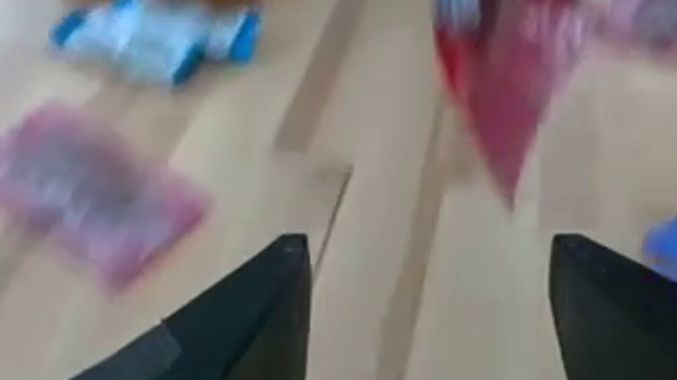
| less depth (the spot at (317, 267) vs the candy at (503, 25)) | candy at (503, 25) |
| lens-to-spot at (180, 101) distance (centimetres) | 37 |
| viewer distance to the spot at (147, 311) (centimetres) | 29 |
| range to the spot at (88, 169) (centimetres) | 34 |
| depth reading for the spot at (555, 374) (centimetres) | 27 |
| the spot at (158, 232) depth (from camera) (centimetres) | 31 |
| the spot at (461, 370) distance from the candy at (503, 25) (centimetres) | 19 |
